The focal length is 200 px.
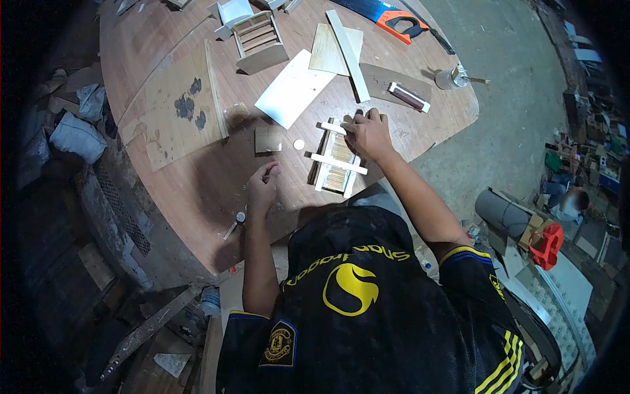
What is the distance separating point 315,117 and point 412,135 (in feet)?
0.97

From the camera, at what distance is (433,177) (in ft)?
4.59

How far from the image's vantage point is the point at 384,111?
0.52 meters

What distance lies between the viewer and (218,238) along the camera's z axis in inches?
25.13

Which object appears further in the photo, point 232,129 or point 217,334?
point 217,334

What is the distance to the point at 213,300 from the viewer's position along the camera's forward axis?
1483 mm

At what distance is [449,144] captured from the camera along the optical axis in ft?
4.29

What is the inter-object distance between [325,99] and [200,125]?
38.6 cm

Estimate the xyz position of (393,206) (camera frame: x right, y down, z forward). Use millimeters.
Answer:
(220, 8, 638)

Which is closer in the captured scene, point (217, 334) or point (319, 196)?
point (319, 196)

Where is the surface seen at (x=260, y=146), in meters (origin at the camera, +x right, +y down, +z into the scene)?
(-0.188, -0.165, 0.540)

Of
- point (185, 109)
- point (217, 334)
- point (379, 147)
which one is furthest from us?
point (217, 334)

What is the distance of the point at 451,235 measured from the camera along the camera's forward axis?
315 millimetres

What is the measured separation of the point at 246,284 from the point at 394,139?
553mm

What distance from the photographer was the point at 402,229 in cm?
55.4

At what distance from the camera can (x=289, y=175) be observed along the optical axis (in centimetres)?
57.7

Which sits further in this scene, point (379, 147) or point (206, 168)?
point (206, 168)

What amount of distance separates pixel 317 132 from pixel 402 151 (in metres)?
0.26

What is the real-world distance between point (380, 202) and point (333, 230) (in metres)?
0.27

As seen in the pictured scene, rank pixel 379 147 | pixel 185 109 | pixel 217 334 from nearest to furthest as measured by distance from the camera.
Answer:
pixel 379 147, pixel 185 109, pixel 217 334

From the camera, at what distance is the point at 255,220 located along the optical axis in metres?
0.42

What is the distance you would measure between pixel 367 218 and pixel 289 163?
0.871 ft

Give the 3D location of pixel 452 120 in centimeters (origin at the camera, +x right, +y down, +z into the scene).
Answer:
(42.1, -27.6, 53.6)
